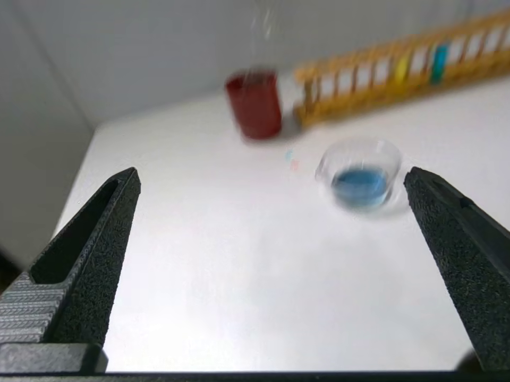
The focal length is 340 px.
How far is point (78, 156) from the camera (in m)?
0.80
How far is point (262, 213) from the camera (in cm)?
41.6
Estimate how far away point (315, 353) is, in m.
0.28
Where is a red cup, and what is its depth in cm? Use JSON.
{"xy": [263, 120], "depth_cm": 50.9}
